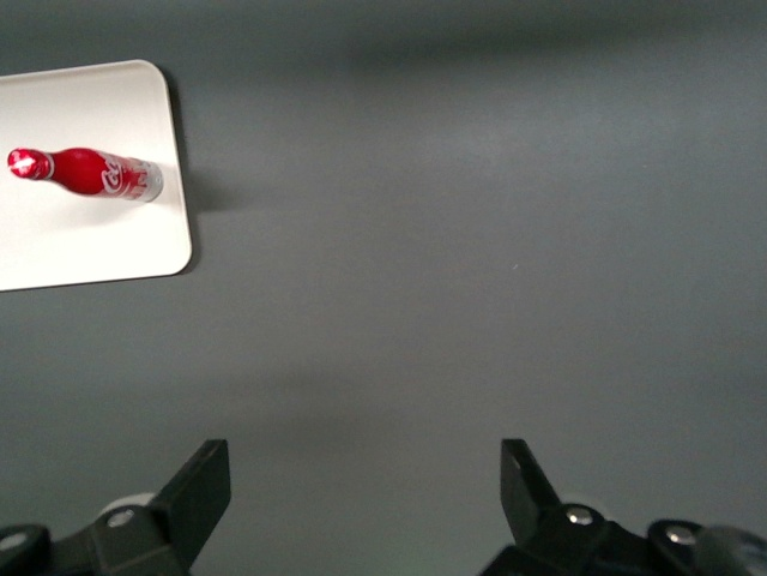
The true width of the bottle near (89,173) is 4.7 cm.
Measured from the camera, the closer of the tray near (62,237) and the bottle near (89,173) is the bottle.
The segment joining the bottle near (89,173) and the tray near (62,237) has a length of 19.3 cm.
